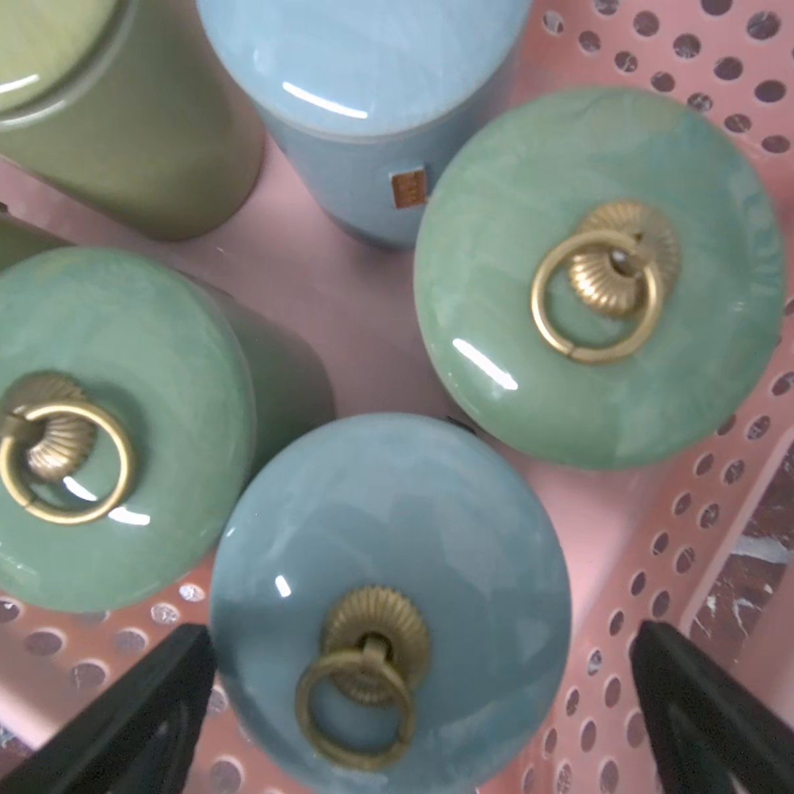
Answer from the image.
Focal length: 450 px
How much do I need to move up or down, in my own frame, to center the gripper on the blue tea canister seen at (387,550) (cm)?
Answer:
up by 2.1 centimetres
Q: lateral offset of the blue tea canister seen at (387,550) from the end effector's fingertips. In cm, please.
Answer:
left by 0.7 centimetres
